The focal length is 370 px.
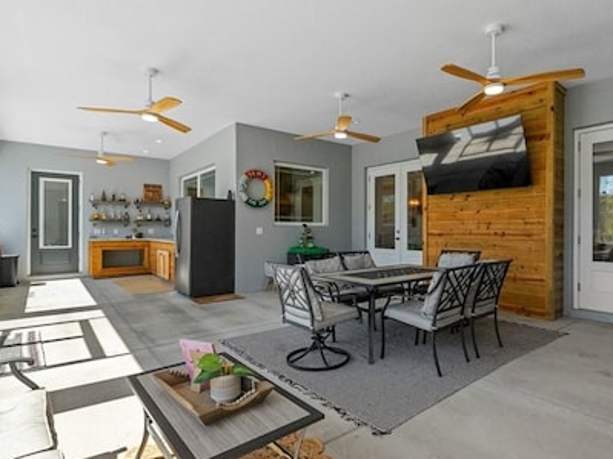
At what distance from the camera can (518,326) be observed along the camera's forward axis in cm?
411

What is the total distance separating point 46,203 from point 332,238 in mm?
6514

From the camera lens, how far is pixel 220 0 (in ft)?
10.3

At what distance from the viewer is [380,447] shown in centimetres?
194

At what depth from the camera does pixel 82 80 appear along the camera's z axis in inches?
194

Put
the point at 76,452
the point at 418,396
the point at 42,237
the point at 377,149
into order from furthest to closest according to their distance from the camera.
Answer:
the point at 42,237, the point at 377,149, the point at 418,396, the point at 76,452

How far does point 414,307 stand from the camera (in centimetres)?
323

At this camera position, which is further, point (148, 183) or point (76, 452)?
point (148, 183)

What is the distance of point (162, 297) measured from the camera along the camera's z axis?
21.0 ft

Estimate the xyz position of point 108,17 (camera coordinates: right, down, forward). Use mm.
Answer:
(-1687, -1829, 3454)

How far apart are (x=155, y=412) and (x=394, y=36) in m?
3.58

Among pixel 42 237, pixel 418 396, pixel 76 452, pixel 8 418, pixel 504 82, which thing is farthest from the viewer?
pixel 42 237

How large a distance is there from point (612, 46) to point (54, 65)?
19.5ft

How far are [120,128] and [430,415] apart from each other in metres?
7.16

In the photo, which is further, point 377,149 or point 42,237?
point 42,237

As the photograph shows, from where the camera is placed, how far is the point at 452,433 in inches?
80.2

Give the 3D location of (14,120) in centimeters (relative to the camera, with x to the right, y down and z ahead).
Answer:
(-494, -185, 693)

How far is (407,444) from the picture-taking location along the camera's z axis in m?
1.96

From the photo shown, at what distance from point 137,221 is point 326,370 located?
26.9 feet

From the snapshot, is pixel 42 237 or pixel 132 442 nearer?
pixel 132 442

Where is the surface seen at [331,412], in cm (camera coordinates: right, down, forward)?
(17, 117, 234)

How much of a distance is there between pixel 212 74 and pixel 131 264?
6.25 metres

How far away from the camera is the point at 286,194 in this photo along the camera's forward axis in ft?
24.0
